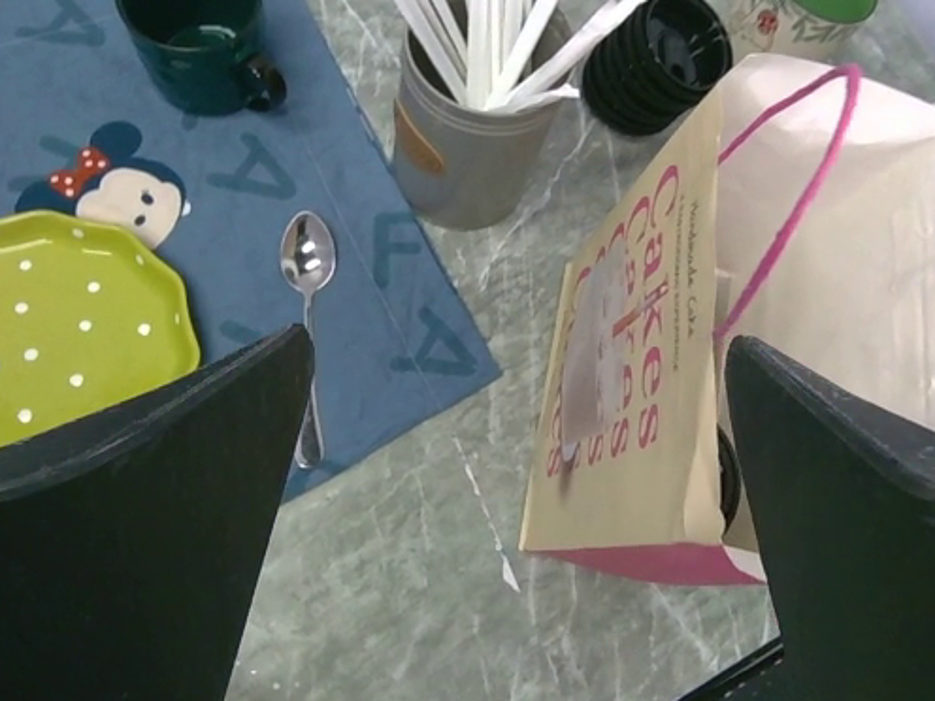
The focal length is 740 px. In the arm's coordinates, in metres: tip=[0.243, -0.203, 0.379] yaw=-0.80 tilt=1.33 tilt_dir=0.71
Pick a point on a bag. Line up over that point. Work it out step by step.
Bag: pixel (860, 289)
Going straight down, the gripper lands at: (387, 522)
Error right in the image ≈ 0.214 m
Error up in the image ≈ 0.104 m
Image right, in the arm's axes = (cos(yaw), sin(yaw)) = (cos(-0.80), sin(-0.80)) = (0.697, -0.717)
Image up, in the arm's axes = (-sin(yaw), cos(yaw)) = (0.717, 0.697)
Move = error right × image right + error up × image up = 0.214 × (0.697, -0.717) + 0.104 × (0.717, 0.697) = (0.224, -0.081) m
Target = tip + move = (0.243, -0.203) + (0.224, -0.081) = (0.467, -0.284) m
Length of the move = √(0.224² + (-0.081)²) = 0.238 m
Lined up already (within 0.02 m)? 0.238 ≥ 0.02, so no
